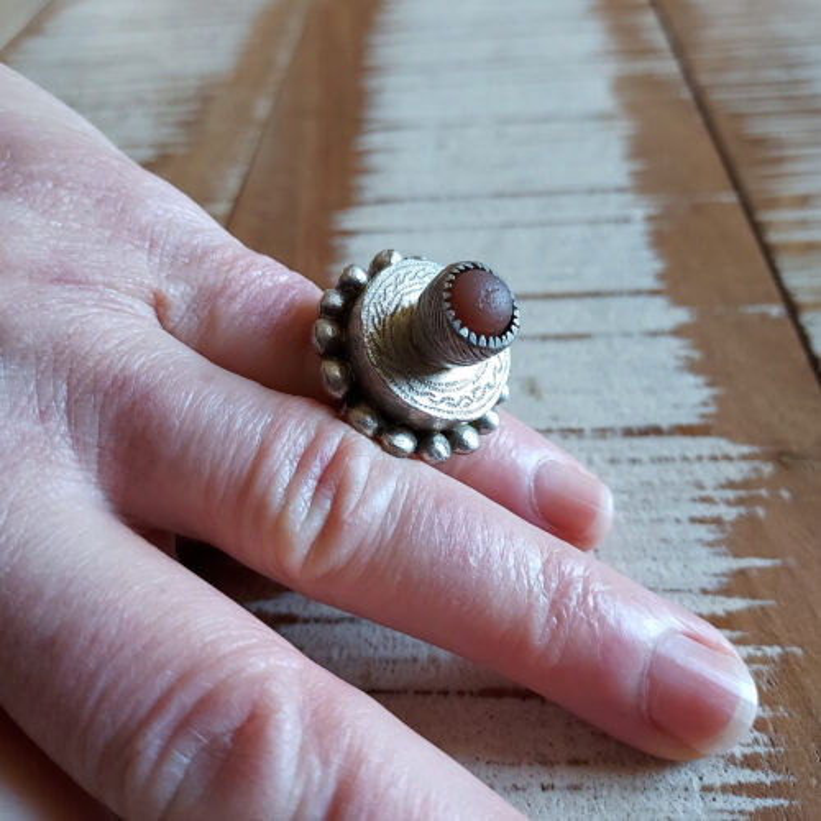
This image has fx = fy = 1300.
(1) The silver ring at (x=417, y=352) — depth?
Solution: Close to 15.4 cm.
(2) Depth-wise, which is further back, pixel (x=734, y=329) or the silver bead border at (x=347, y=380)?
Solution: Pixel (x=734, y=329).
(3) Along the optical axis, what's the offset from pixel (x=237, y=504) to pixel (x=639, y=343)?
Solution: 3.9 cm farther.
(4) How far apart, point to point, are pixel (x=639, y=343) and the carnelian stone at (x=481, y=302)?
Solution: That's roughly 5.1 cm.
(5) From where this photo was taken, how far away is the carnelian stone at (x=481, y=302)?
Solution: The camera is 14.4 cm from the carnelian stone at (x=481, y=302).
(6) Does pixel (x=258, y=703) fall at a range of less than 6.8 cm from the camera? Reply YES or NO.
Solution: NO
